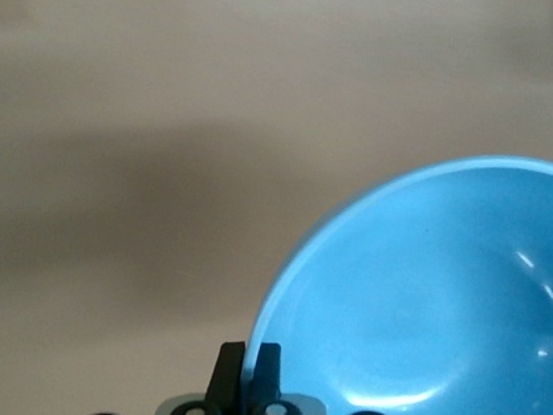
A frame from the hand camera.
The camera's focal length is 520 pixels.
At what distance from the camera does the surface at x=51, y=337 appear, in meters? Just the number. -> 0.348
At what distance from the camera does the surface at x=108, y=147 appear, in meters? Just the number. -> 0.316
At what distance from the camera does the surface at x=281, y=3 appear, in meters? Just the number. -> 0.313
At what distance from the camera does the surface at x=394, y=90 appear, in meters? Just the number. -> 0.353
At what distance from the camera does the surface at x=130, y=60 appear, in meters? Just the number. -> 0.302
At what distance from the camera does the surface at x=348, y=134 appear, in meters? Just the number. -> 0.355
